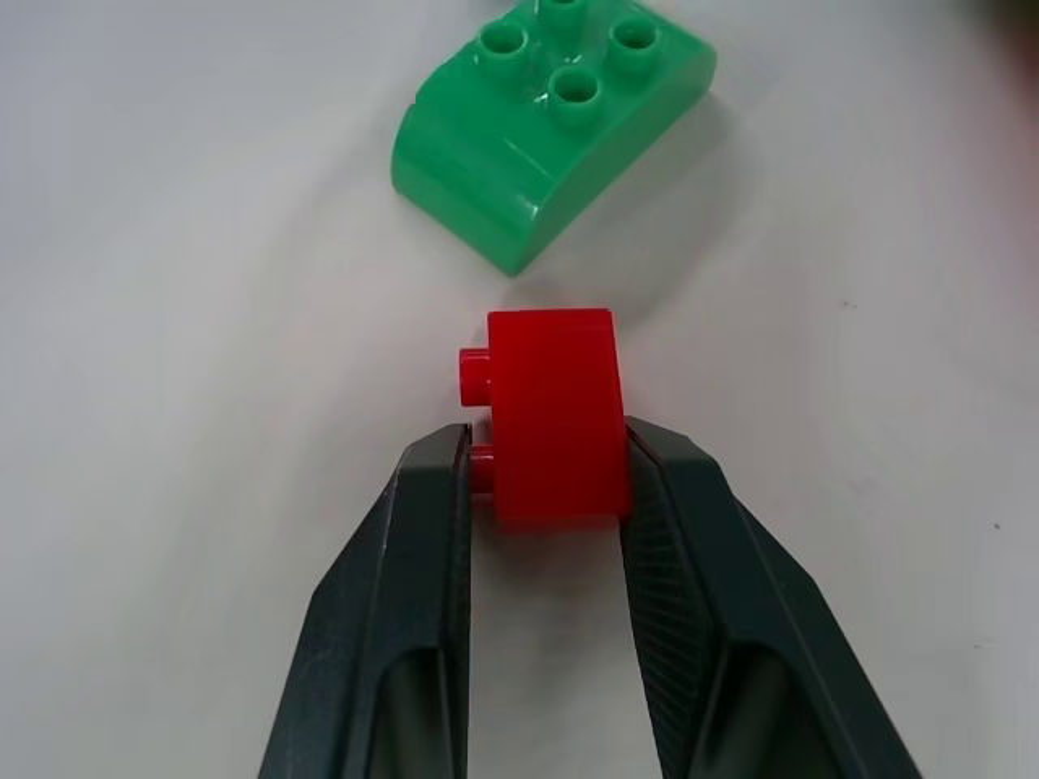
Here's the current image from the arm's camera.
Before I do anything, I need to know how wide the red block near (554, 469) is. (Unit: cm) Just about 1.8 cm.
The red block near (554, 469) — how long is it? (Unit: cm) around 3.1 cm
